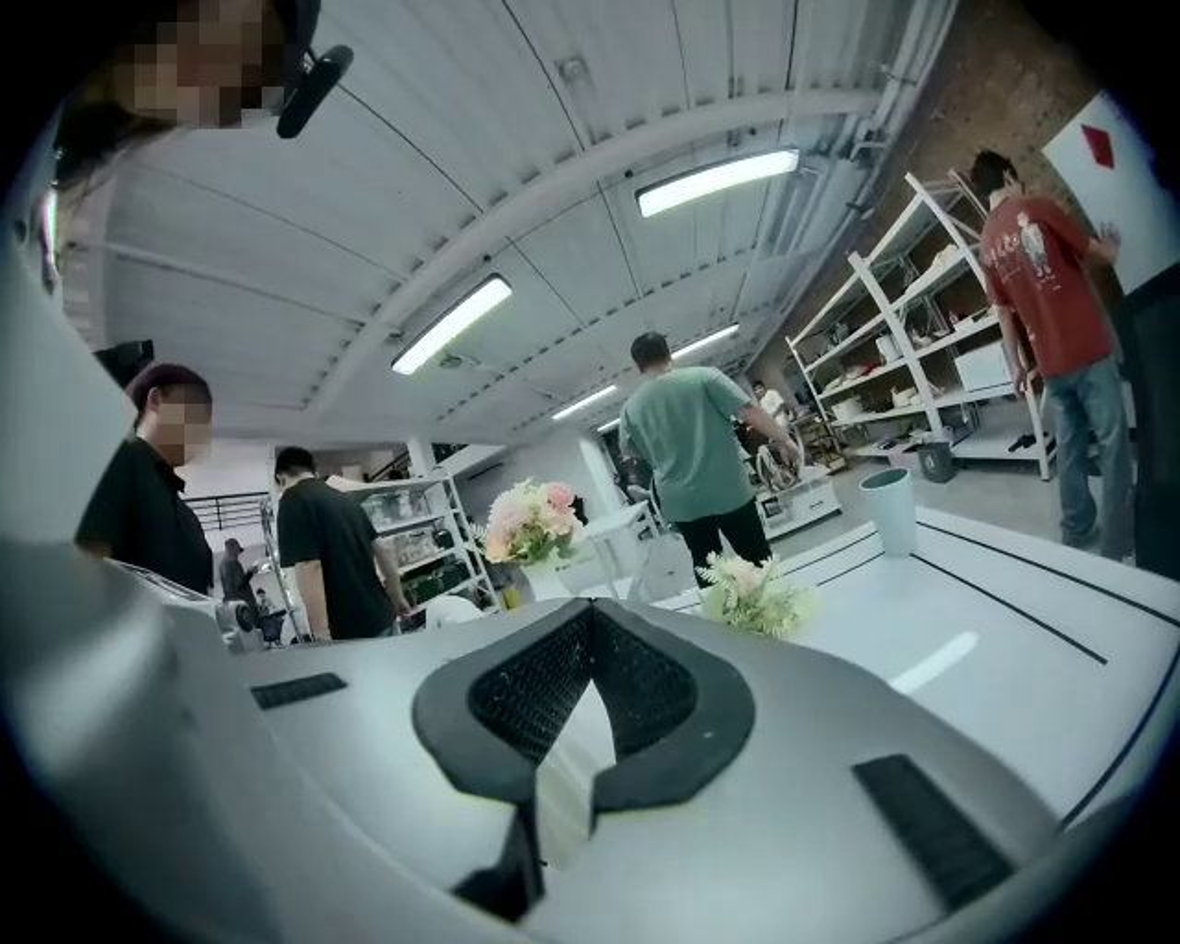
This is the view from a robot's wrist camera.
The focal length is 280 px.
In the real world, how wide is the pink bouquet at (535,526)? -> 0.131m
